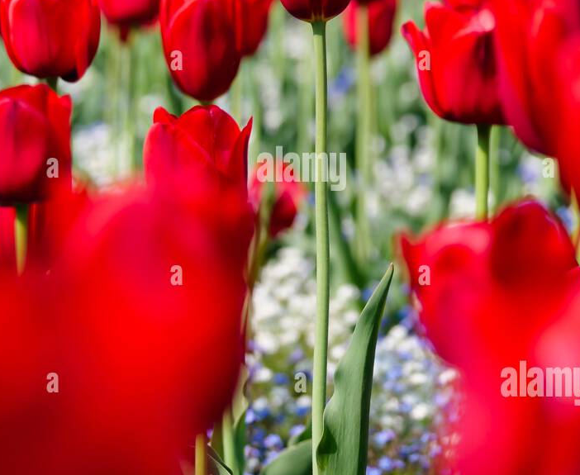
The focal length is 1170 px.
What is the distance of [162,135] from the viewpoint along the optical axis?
1.06 metres

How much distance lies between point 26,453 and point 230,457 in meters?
1.11

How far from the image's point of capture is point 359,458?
1.27 meters

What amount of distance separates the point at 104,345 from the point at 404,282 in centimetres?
262

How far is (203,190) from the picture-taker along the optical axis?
0.60 m

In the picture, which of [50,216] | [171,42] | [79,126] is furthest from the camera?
[79,126]

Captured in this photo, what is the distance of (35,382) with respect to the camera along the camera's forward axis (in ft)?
1.21

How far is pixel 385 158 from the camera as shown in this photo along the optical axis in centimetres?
436

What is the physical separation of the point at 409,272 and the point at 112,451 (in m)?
0.69

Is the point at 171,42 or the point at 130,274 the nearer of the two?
the point at 130,274

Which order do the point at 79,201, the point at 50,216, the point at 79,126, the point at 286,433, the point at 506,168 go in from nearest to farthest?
the point at 79,201, the point at 50,216, the point at 286,433, the point at 506,168, the point at 79,126

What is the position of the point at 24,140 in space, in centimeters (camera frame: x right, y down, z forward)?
(-27, -10, 119)

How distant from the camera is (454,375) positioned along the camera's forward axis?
2249 mm

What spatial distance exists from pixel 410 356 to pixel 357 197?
1.96ft

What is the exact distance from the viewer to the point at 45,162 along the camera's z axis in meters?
1.20

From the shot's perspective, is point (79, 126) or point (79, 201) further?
point (79, 126)

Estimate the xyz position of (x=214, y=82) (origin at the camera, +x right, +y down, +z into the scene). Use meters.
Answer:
(-0.10, -0.21, 1.55)

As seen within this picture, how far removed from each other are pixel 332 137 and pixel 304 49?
2206mm

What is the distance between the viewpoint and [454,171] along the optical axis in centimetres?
331

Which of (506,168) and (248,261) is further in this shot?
(506,168)

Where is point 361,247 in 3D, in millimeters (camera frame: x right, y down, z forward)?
(184, 25, 3019)

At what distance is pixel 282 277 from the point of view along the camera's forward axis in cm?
320

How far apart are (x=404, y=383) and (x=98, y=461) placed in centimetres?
202
